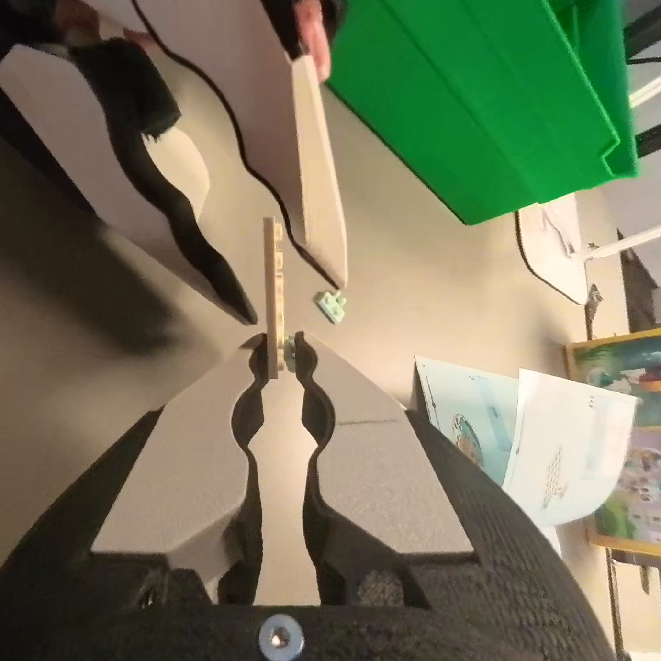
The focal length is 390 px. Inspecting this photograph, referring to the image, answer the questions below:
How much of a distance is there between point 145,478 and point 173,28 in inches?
4.02

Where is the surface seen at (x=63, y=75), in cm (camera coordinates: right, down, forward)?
(-7.1, -6.6, 10.1)

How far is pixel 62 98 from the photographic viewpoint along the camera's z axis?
0.104 metres

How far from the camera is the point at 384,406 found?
0.098 m

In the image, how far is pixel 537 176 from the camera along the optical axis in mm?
285

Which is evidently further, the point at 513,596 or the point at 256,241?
the point at 256,241

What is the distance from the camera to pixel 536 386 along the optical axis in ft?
0.705

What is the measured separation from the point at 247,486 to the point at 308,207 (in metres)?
0.078

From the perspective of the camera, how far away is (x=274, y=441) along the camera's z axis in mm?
168

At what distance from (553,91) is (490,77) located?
34 mm

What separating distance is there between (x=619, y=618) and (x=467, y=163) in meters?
0.449

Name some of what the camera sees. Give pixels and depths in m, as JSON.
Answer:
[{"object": "green bin", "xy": [472, 61], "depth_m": 0.227}, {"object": "thin tan lego plate", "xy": [274, 295], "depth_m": 0.118}, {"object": "open instruction booklet", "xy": [521, 439], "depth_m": 0.207}]

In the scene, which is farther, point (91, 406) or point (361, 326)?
point (361, 326)

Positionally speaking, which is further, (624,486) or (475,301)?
(624,486)

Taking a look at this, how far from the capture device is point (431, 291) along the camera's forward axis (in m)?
0.284

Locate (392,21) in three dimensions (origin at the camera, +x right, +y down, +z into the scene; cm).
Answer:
(2.8, -15.1, 21.6)

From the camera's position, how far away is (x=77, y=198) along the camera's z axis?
11.9 cm

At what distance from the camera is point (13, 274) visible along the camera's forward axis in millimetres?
116
